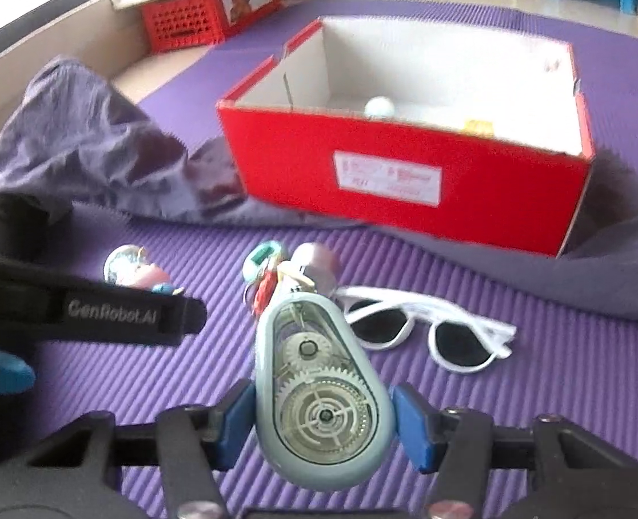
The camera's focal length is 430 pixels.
What is the depth value of the pale blue correction-tape dispenser at pixel (319, 392)? Measure in cm.
Answer: Estimated at 13.1 cm.
What is the depth value of pixel (144, 27)? Measure in cm.
Answer: Estimated at 93.7 cm.
What is the depth value of pixel (56, 361)? Measure in cm.
Answer: Estimated at 31.0 cm.
What is the depth value of pixel (218, 353)? Measure in cm.
Answer: Estimated at 29.4 cm.
What is the depth value of pixel (30, 419)? Measure in cm.
Answer: Estimated at 27.1 cm.
What is the depth value of pixel (39, 437)? Measure in cm.
Answer: Estimated at 26.0 cm.
